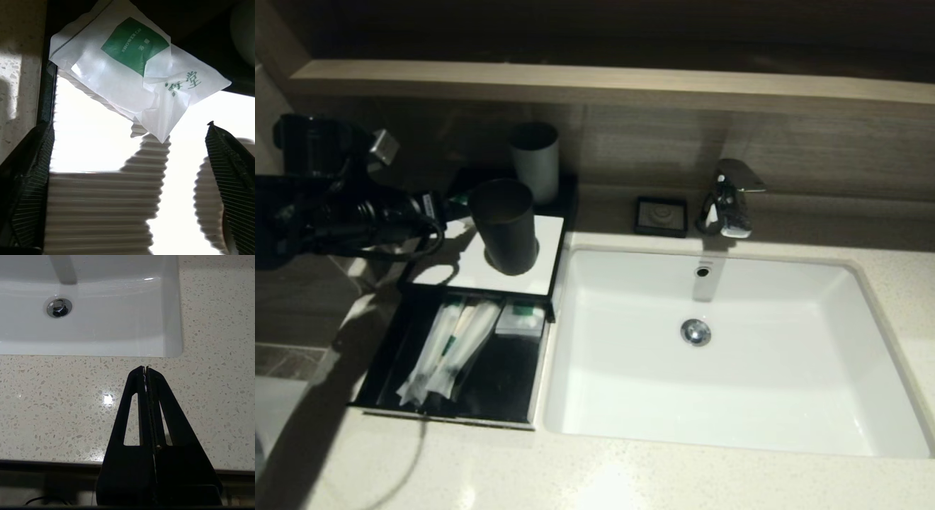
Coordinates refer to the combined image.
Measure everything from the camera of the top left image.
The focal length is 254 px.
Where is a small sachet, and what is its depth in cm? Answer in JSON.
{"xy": [133, 66], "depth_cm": 15.1}
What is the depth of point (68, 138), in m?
0.171
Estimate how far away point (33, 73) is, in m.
0.221
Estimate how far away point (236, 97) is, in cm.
21.2
